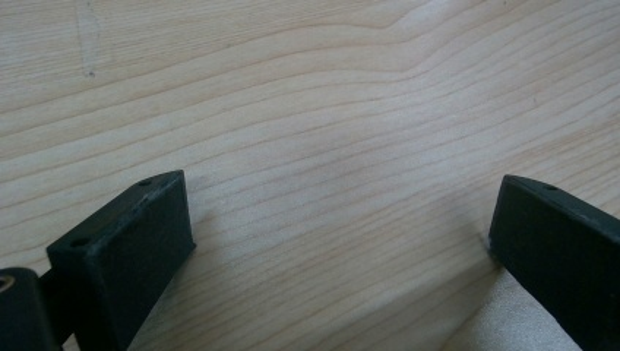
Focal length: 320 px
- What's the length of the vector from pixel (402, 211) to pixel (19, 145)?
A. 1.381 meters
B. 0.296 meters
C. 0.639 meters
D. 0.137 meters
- D. 0.137 meters
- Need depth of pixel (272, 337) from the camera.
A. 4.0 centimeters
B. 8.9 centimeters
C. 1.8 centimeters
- B. 8.9 centimeters
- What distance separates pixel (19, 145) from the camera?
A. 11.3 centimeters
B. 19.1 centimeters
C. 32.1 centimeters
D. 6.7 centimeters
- A. 11.3 centimeters
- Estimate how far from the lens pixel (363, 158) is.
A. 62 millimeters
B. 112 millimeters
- B. 112 millimeters
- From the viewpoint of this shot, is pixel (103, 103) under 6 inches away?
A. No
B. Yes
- B. Yes
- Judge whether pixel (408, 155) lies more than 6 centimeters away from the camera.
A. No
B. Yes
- B. Yes
